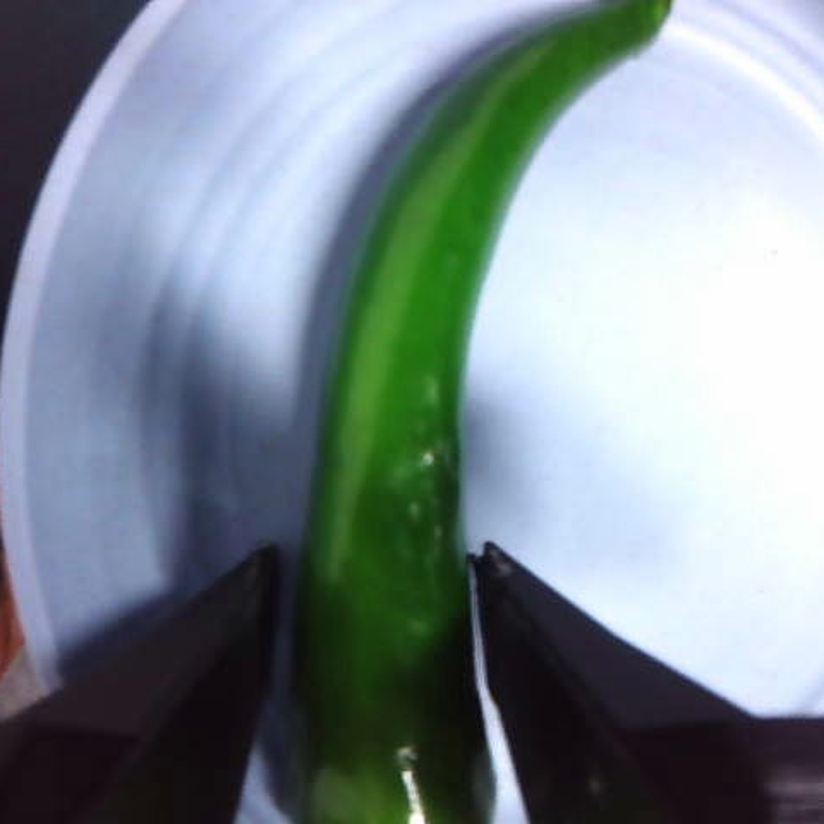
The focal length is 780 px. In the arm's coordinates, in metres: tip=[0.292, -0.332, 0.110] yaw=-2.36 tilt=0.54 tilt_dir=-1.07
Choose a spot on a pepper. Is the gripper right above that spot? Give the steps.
Pepper: at (393, 466)
Where the gripper would land: (378, 570)
Offset right in the picture: about -0.002 m
Offset up in the picture: about 0.016 m
Picture right, in the arm's axes = (cos(yaw), sin(yaw)) = (cos(-2.36), sin(-2.36)) = (-0.710, -0.704)
Picture up, in the arm's axes = (-sin(yaw), cos(yaw)) = (0.704, -0.710)
Move = offset right * picture right + offset up * picture up = -0.002 * (-0.710, -0.704) + 0.016 * (0.704, -0.710) = (0.013, -0.010) m
Target = tip + move = (0.292, -0.332) + (0.013, -0.010) = (0.305, -0.342) m
Length of the move = sqrt(0.013^2 + (-0.010)^2) = 0.016 m
Lined up (within 0.02 m)? 0.016 < 0.02, so yes
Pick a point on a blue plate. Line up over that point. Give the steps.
Blue plate: at (160, 224)
Where the gripper would land: (378, 570)
Offset right in the picture: about -0.036 m
Offset up in the picture: about 0.053 m
Picture right, in the arm's axes = (cos(yaw), sin(yaw)) = (cos(-2.36), sin(-2.36)) = (-0.710, -0.704)
Picture up, in the arm's axes = (-sin(yaw), cos(yaw)) = (0.704, -0.710)
Move = offset right * picture right + offset up * picture up = -0.036 * (-0.710, -0.704) + 0.053 * (0.704, -0.710) = (0.063, -0.012) m
Target = tip + move = (0.292, -0.332) + (0.063, -0.012) = (0.355, -0.344) m
Length of the move = sqrt(0.063^2 + (-0.012)^2) = 0.064 m
Lined up already (within 0.02 m)? 0.064 >= 0.02, so no
